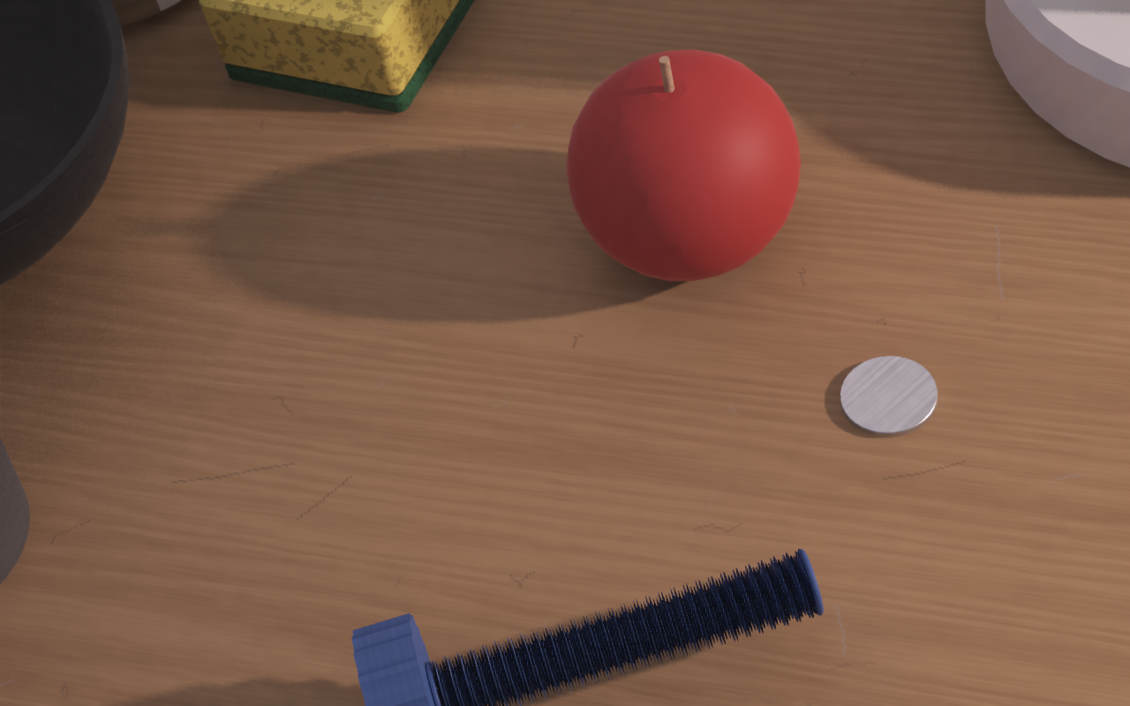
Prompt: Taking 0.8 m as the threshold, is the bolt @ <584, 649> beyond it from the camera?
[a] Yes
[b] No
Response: [b]

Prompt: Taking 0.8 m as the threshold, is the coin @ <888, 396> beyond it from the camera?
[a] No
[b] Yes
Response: [a]

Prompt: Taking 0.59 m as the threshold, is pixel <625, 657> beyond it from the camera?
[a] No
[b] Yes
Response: [a]

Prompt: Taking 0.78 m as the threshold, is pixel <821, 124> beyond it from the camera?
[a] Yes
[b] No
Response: [b]

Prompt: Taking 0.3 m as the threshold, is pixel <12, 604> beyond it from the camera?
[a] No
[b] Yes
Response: [b]

